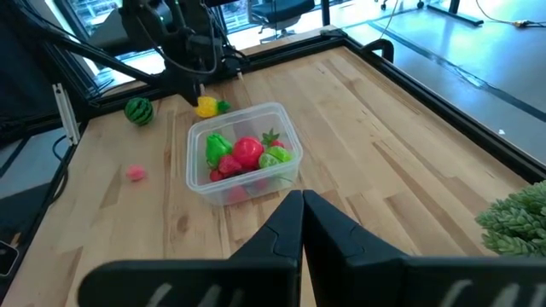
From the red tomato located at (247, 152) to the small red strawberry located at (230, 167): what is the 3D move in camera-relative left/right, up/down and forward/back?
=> left: 2.7 cm / down: 2.4 cm / forward: 0.2 cm
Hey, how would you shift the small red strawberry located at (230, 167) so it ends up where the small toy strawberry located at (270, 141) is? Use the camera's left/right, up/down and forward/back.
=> right: 6.1 cm / up: 4.5 cm / forward: 5.4 cm
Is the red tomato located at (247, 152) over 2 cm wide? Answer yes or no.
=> yes
